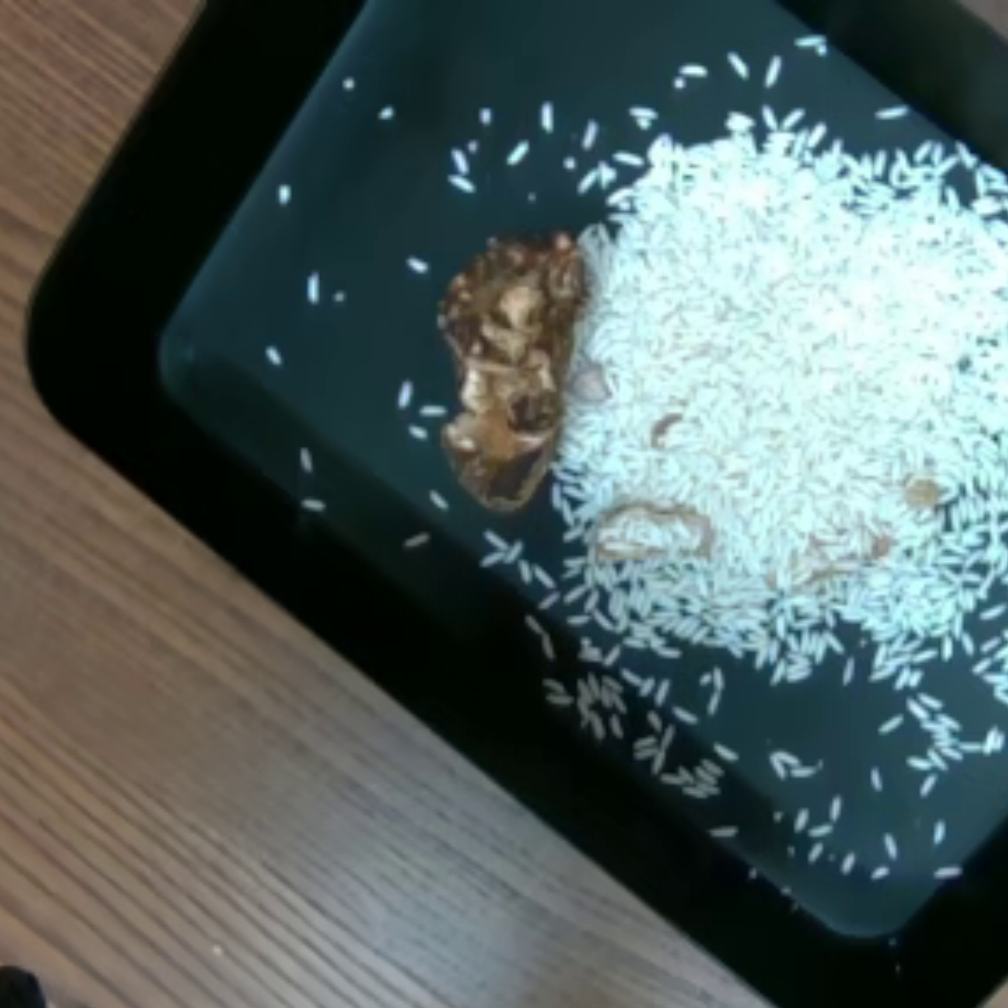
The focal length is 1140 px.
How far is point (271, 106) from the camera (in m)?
0.27
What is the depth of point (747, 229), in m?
0.26
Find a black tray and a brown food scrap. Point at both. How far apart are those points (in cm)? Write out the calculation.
Black tray: pixel (873, 957), depth ≈ 28.9 cm
Brown food scrap: pixel (516, 295), depth ≈ 25.3 cm
Difference across the image ≈ 18.0 cm
Depth difference = 28.9 - 25.3 = 3.6 cm
Straight-line distance = √(difference across the image² + depth difference²) = √(18.0² + 3.6²) = 18.4 cm
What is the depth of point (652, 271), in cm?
26.9
